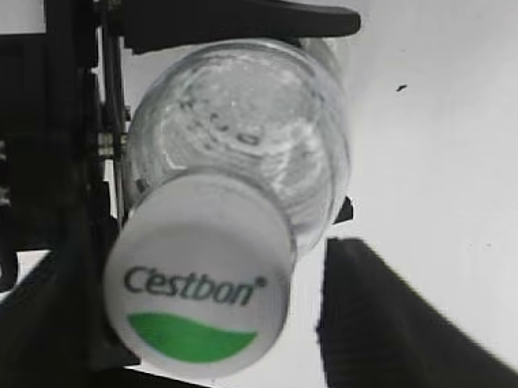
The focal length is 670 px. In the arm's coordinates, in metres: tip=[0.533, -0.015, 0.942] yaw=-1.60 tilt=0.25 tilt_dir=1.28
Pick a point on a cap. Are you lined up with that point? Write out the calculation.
Cap: at (202, 257)
Spot straight below the gripper: (207, 290)
Gap right in the picture ≈ 0.002 m
Gap up in the picture ≈ 0.012 m
Picture right, in the arm's axes = (cos(yaw), sin(yaw)) = (cos(-1.60), sin(-1.60)) = (-0.029, -1.000)
Picture up, in the arm's axes = (-sin(yaw), cos(yaw)) = (1.000, -0.029)
Move = gap right * picture right + gap up * picture up = 0.002 * (-0.029, -1.000) + 0.012 * (1.000, -0.029) = (0.012, -0.002) m
New position = tip + move = (0.533, -0.015) + (0.012, -0.002) = (0.545, -0.017) m
Length of the move = sqrt(0.012^2 + (-0.002)^2) = 0.012 m
Lined up (within 0.02 m)? 0.012 < 0.02, so yes
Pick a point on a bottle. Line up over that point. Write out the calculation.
Bottle: at (239, 151)
Spot straight below the gripper: (207, 290)
Gap right in the picture ≈ -0.003 m
Gap up in the picture ≈ 0.009 m
Picture right, in the arm's axes = (cos(yaw), sin(yaw)) = (cos(-1.60), sin(-1.60)) = (-0.029, -1.000)
Picture up, in the arm's axes = (-sin(yaw), cos(yaw)) = (1.000, -0.029)
Move = gap right * picture right + gap up * picture up = -0.003 * (-0.029, -1.000) + 0.009 * (1.000, -0.029) = (0.009, 0.003) m
New position = tip + move = (0.533, -0.015) + (0.009, 0.003) = (0.542, -0.012) m
Length of the move = sqrt(0.009^2 + 0.003^2) = 0.009 m
Lined up before moving (within 0.02 m)? 0.009 < 0.02, so yes
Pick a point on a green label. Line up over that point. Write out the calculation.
Green label: at (177, 338)
Spot straight below the gripper: (207, 290)
Gap right in the picture ≈ -0.003 m
Gap up in the picture ≈ -0.003 m
Picture right, in the arm's axes = (cos(yaw), sin(yaw)) = (cos(-1.60), sin(-1.60)) = (-0.029, -1.000)
Picture up, in the arm's axes = (-sin(yaw), cos(yaw)) = (1.000, -0.029)
Move = gap right * picture right + gap up * picture up = -0.003 * (-0.029, -1.000) + (-0.003) * (1.000, -0.029) = (-0.003, 0.003) m
New position = tip + move = (0.533, -0.015) + (-0.003, 0.003) = (0.530, -0.012) m
Length of the move = sqrt((-0.003)^2 + 0.003^2) = 0.004 m
Lined up before moving (within 0.02 m)? 0.004 < 0.02, so yes
